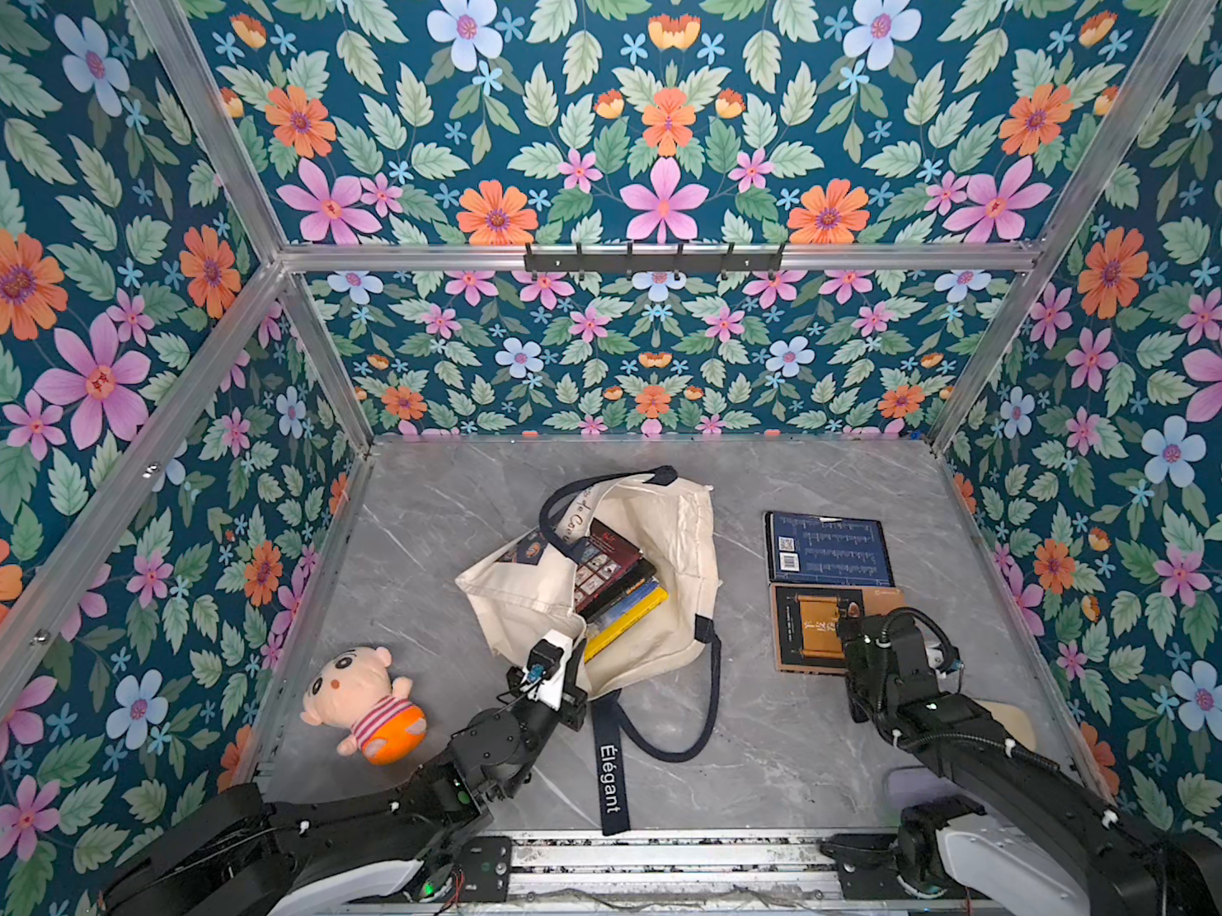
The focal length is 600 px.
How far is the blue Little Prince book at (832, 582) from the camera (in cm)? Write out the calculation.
Opposite edges: (768, 580), (895, 585)
Real size ≈ 20.6 cm
Apparent size = √((895 − 768)² + (585 − 580)²) = 127 px
Distance = focal length × real size ÷ apparent size = 600 × 20.6 ÷ 127 = 97.3 cm
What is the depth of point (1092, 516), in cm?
88.9
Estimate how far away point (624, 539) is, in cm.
95.8
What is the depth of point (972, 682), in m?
0.91
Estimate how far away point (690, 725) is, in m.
0.87
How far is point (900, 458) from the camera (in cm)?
120.7
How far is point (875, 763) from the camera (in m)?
0.84
